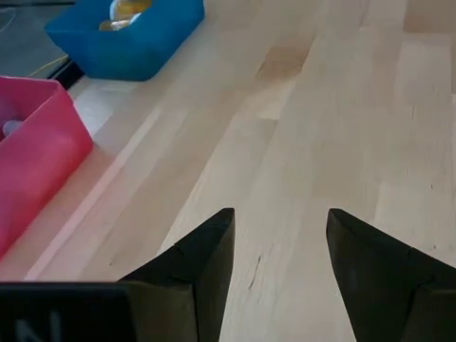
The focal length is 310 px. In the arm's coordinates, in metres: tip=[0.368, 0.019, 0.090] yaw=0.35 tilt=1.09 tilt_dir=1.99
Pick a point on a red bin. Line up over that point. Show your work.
Red bin: pixel (3, 180)
Going straight down, the gripper lands at: (293, 319)
Gap right in the image ≈ -0.212 m
Gap up in the image ≈ 0.094 m
Image right, in the arm's axes = (cos(yaw), sin(yaw)) = (cos(0.35), sin(0.35)) = (0.939, 0.343)
Image up, in the arm's axes = (-sin(yaw), cos(yaw)) = (-0.343, 0.939)
Move = gap right * image right + gap up * image up = -0.212 * (0.939, 0.343) + 0.094 * (-0.343, 0.939) = (-0.231, 0.016) m
Target = tip + move = (0.368, 0.019) + (-0.231, 0.016) = (0.137, 0.035) m
Length of the move = sqrt((-0.231)^2 + 0.016^2) = 0.232 m
Lined up before moving (within 0.02 m)? 0.232 >= 0.02, so no
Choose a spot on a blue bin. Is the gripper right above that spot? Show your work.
Blue bin: pixel (136, 38)
Going straight down, the gripper lands at: (293, 319)
Gap right in the image ≈ -0.143 m
Gap up in the image ≈ 0.275 m
Image right, in the arm's axes = (cos(yaw), sin(yaw)) = (cos(0.35), sin(0.35)) = (0.939, 0.343)
Image up, in the arm's axes = (-sin(yaw), cos(yaw)) = (-0.343, 0.939)
Move = gap right * image right + gap up * image up = -0.143 * (0.939, 0.343) + 0.275 * (-0.343, 0.939) = (-0.229, 0.209) m
Target = tip + move = (0.368, 0.019) + (-0.229, 0.209) = (0.139, 0.228) m
Length of the move = sqrt((-0.229)^2 + 0.209^2) = 0.310 m
Lined up (within 0.02 m)? 0.310 >= 0.02, so no
